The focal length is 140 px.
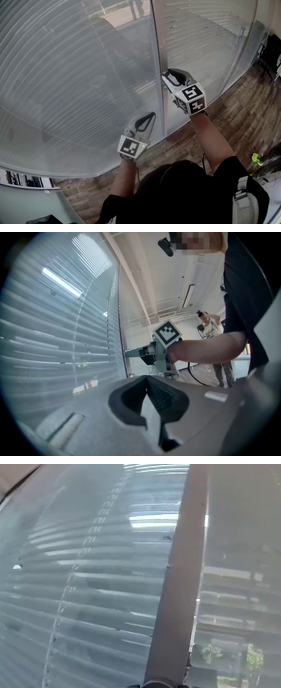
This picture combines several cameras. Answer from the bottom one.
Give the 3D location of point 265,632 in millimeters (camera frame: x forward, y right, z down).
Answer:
(107, 130, 52)

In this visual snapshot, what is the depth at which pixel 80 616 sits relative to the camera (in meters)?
0.181

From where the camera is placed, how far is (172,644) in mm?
94

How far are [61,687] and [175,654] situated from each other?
0.169 m

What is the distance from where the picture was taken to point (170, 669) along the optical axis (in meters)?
0.087

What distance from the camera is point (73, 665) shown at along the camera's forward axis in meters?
0.153

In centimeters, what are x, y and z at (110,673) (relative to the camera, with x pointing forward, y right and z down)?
(13.8, -3.8, 10.8)

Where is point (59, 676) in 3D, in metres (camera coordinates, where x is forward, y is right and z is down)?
(0.152, -0.116, 0.126)

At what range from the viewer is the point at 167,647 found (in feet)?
0.307

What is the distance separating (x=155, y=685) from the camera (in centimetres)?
8.3

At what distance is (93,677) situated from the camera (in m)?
0.141

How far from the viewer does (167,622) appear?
101 millimetres

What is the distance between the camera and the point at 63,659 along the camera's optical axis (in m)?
0.161
